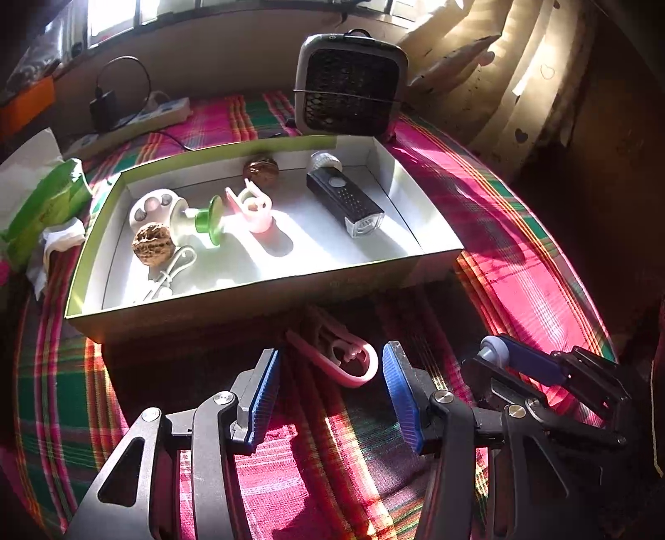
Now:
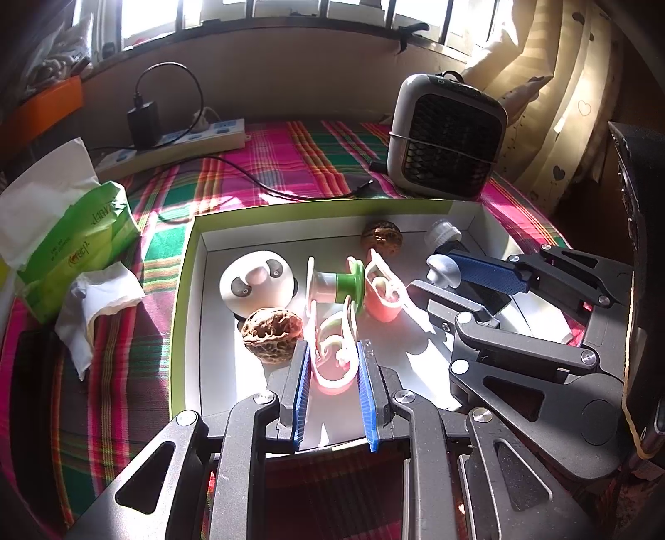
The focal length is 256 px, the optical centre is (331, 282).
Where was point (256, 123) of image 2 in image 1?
[202, 101]
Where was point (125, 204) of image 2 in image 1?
[80, 174]
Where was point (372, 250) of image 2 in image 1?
[246, 180]
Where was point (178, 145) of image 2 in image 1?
[130, 125]
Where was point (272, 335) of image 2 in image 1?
[145, 238]
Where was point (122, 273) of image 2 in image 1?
[74, 223]
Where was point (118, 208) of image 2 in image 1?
[75, 177]
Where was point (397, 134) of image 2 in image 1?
[297, 89]
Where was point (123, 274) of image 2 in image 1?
[74, 223]
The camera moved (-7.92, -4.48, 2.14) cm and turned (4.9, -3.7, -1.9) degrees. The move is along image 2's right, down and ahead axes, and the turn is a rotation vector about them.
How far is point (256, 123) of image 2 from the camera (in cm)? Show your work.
Match in image 1: (202, 101)
Lens distortion: too large to triangulate
Depth ~ 37.6 cm
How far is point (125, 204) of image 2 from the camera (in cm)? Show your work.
Match in image 1: (80, 174)
Lens distortion: too large to triangulate
Depth ~ 15.6 cm
